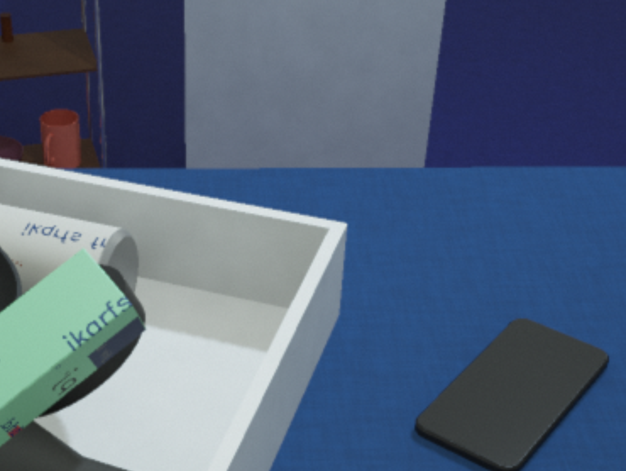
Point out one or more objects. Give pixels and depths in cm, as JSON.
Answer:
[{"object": "phone", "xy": [511, 397], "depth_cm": 76.4}]

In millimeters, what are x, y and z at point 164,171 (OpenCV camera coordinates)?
(-123, -53, 993)

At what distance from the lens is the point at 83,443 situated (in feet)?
2.331

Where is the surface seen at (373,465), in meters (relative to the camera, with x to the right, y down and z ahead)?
(0.036, 0.137, 0.716)

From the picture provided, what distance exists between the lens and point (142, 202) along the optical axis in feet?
2.704

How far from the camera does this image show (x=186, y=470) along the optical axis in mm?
697

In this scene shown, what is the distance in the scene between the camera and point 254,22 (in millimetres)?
2326

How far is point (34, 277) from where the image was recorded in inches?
29.91

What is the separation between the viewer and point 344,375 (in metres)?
0.785

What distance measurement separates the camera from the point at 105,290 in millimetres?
616

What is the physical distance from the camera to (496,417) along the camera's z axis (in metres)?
0.746
